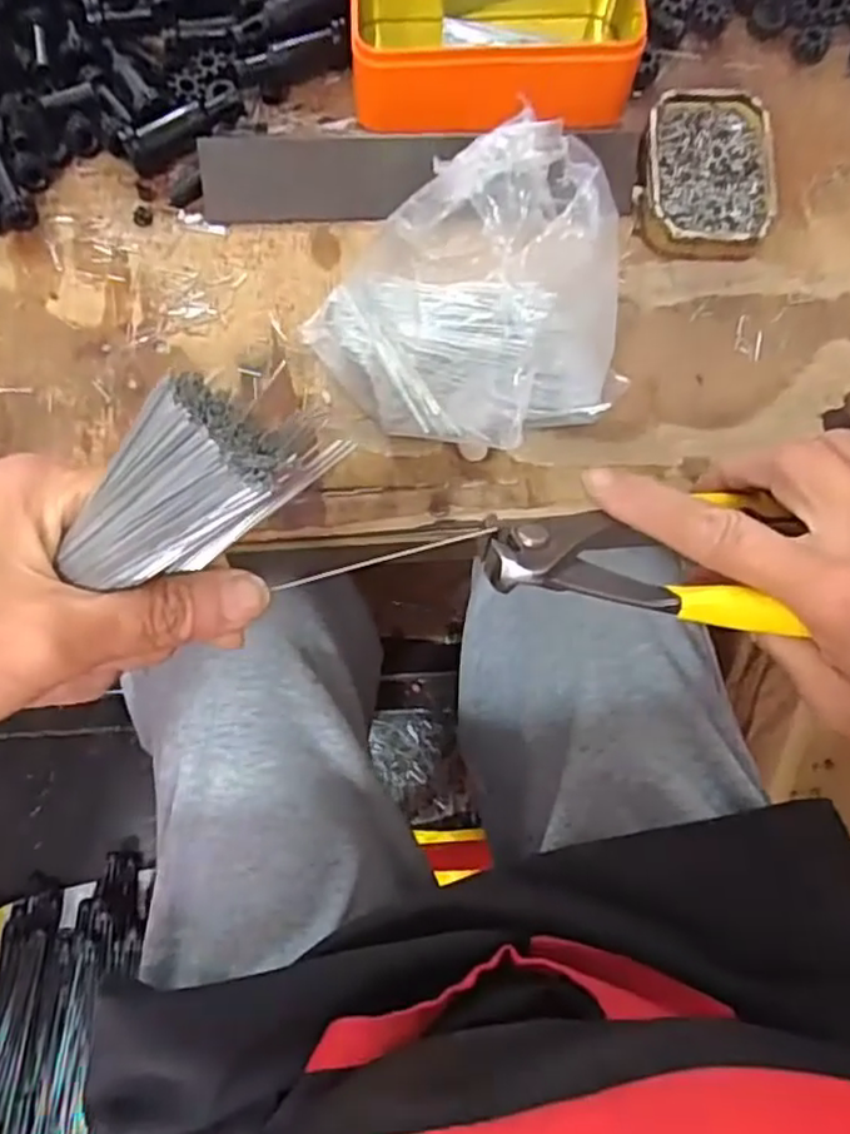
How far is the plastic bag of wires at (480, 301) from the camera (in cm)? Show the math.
Endpoints: (515, 117), (515, 449)
Physical span ≈ 14.6 cm
Apparent span = 449 − 117 = 332 px
Focal length ≈ 800 px
Depth = focal length × physical span / apparent span = 800 × 14.6 / 332 = 35.2 cm
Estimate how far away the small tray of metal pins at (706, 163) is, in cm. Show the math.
Endpoints: (706, 88), (706, 259)
Physical span ≈ 8.6 cm
Apparent span = 259 − 88 = 171 px
Depth = focal length × physical span / apparent span = 800 × 8.6 / 171 = 40.2 cm
